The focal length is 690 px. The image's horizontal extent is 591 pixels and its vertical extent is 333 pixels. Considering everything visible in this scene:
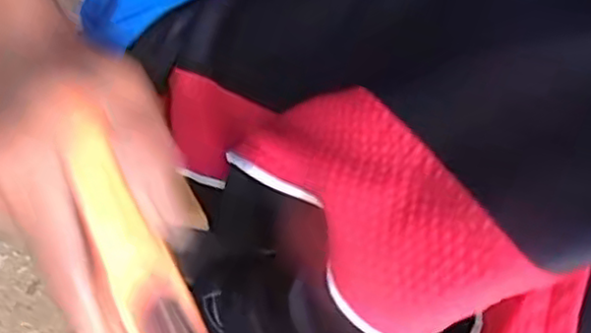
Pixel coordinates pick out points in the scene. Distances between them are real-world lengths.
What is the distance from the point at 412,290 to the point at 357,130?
0.178 feet

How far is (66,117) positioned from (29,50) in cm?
5.1

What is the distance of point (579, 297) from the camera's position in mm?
182

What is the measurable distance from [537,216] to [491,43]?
0.06 metres

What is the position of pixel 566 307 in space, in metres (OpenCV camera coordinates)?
(0.065, 0.035, 0.182)

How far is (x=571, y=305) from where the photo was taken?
18.2cm

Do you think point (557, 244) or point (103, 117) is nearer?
point (557, 244)

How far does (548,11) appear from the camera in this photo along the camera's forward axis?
0.20 meters

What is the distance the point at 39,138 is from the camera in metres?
0.26

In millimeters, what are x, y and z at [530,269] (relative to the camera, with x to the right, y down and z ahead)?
(53, 24, 172)

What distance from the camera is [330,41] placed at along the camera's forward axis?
0.27 meters

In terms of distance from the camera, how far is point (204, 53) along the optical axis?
1.109ft

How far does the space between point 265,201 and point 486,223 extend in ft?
0.46

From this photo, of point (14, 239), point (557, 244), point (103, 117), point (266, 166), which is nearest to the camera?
point (557, 244)

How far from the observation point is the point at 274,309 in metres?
0.33

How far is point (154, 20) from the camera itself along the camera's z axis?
0.37 metres

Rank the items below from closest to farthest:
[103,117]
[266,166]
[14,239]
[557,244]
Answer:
[557,244], [266,166], [103,117], [14,239]

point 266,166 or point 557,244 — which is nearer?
point 557,244

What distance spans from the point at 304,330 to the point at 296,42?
4.95 inches

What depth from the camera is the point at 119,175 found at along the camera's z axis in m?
0.27

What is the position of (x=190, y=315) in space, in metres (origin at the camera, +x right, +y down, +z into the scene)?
(-0.042, 0.059, 0.266)

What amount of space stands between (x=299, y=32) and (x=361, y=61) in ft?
0.18
